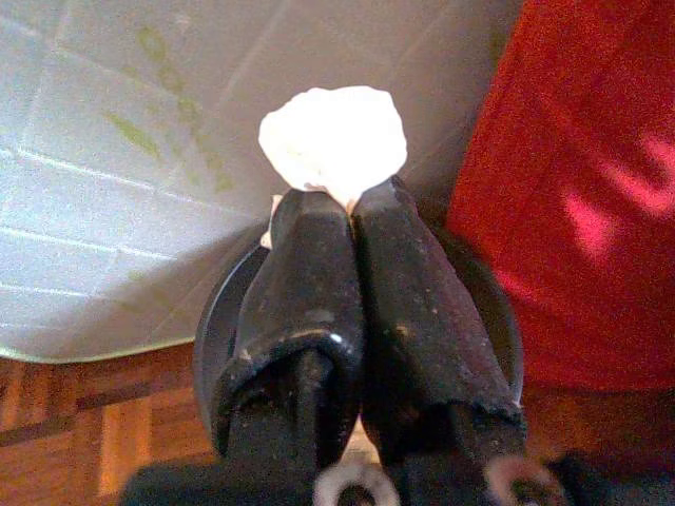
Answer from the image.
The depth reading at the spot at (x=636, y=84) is 215 mm.
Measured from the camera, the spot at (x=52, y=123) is 309 mm away.
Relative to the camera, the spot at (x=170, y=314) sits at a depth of 626 mm.
